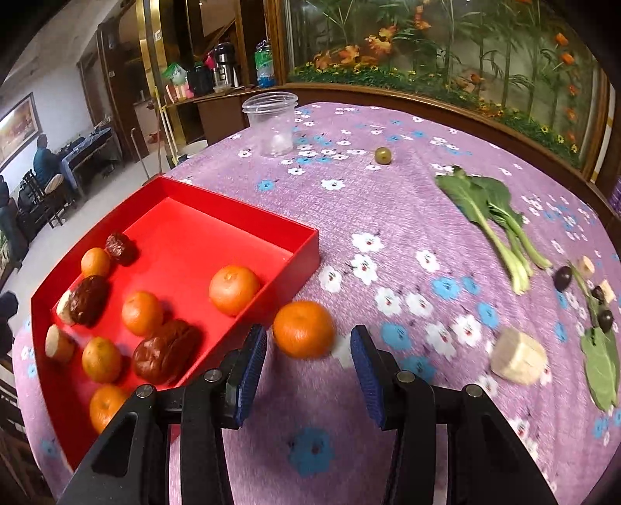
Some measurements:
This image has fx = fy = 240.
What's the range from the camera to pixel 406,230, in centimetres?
The camera is 19.6 centimetres from pixel 406,230.
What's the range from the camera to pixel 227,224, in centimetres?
The camera is 21.1 centimetres from pixel 227,224.
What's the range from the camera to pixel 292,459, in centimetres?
The camera is 9.4 centimetres from pixel 292,459.
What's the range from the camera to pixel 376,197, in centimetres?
The camera is 23.1 centimetres from pixel 376,197.
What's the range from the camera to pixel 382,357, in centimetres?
The camera is 8.9 centimetres from pixel 382,357.
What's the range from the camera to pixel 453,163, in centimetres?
The camera is 29.4 centimetres from pixel 453,163.
